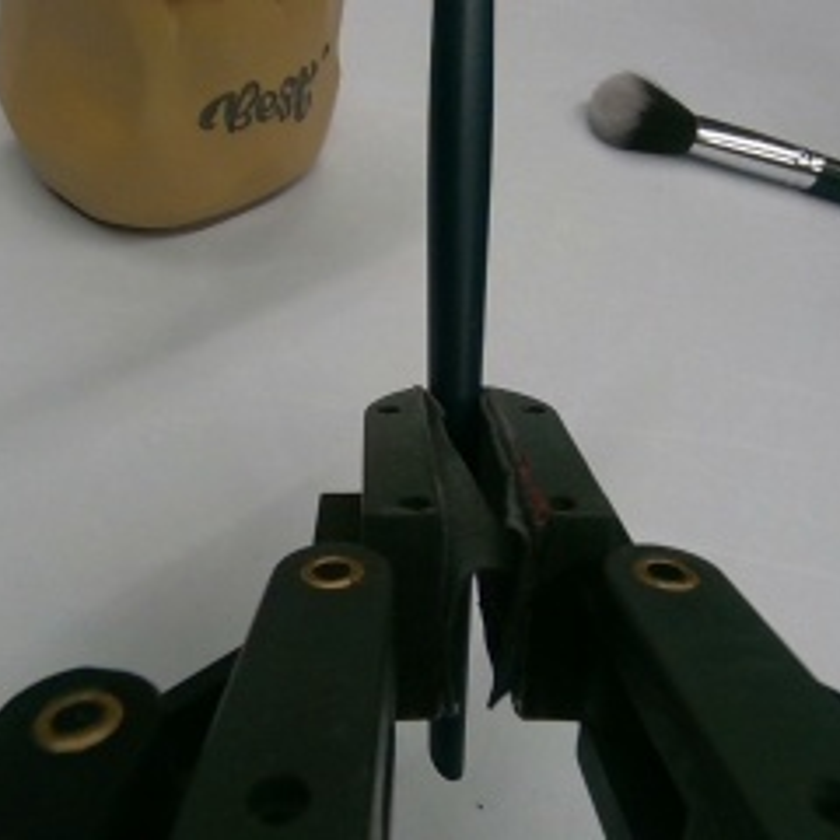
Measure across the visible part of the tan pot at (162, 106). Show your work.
Physical size: about 7.8 cm
Edge pixels: (5, 115), (330, 115)
Apparent size = 330 - 5 = 325 px
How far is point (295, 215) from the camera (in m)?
0.20
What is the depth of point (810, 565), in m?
0.17
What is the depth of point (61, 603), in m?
0.13
